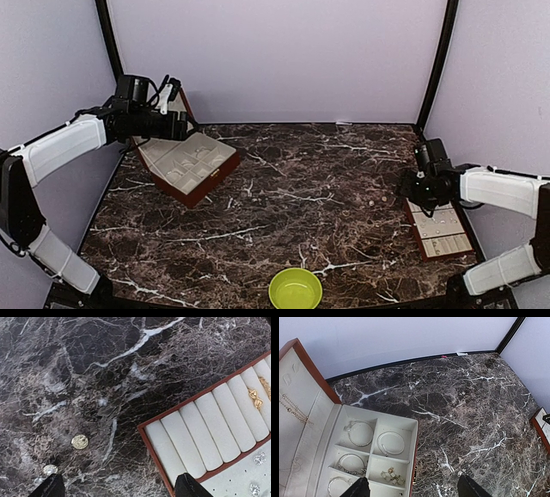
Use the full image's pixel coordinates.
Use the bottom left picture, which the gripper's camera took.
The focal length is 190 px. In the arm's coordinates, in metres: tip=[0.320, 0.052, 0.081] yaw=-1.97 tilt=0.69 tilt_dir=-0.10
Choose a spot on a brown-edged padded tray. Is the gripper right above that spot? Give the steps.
Brown-edged padded tray: pixel (190, 437)
Going straight down, the gripper lands at: (138, 462)
Error right in the picture: about 0.044 m
Error up in the picture: about 0.023 m
Picture right, in the arm's axes = (cos(yaw), sin(yaw)) = (cos(-1.97), sin(-1.97)) = (-0.389, -0.921)
Picture up, in the arm's axes = (-sin(yaw), cos(yaw)) = (0.921, -0.389)
Move = error right * picture right + error up * picture up = 0.044 * (-0.389, -0.921) + 0.023 * (0.921, -0.389) = (0.004, -0.049) m
Goal = tip + move = (0.320, 0.052) + (0.004, -0.049) = (0.324, 0.003) m
Distance to move = sqrt(0.004^2 + (-0.049)^2) = 0.049 m
Lined up (within 0.02 m)? 0.049 >= 0.02, so no
